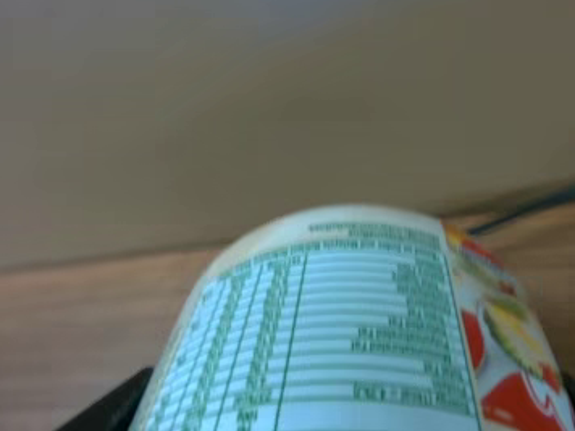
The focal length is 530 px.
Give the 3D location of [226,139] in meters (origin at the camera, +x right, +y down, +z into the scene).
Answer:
(-0.027, -0.035, 0.246)

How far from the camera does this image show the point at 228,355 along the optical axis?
0.230ft

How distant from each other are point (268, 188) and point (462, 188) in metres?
0.097

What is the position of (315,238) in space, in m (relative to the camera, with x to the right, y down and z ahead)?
(0.005, 0.004, 0.085)

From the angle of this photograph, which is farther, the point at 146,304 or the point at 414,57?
the point at 146,304

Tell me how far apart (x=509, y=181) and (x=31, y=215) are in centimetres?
27.9

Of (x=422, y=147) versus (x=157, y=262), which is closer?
(x=422, y=147)

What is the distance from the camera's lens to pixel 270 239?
0.292 feet

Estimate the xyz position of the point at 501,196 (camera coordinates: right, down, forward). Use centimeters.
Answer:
(10.4, -0.9, 24.4)

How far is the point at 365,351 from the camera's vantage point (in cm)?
6.5

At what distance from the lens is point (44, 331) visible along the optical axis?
0.355 meters

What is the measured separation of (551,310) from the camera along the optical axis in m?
0.212

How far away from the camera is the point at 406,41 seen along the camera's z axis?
18.1 cm

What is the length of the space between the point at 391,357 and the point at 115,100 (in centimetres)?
20.6

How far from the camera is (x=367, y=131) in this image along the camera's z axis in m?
0.224

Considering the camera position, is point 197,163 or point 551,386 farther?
point 197,163

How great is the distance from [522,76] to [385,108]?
5.5cm

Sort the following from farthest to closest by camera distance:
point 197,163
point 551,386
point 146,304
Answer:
point 146,304 > point 197,163 > point 551,386

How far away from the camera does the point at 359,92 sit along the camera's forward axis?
0.677ft

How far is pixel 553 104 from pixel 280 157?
0.401 ft

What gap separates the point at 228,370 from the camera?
6.8cm

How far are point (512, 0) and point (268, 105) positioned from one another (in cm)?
10.4

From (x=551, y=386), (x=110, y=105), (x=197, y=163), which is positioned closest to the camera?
(x=551, y=386)
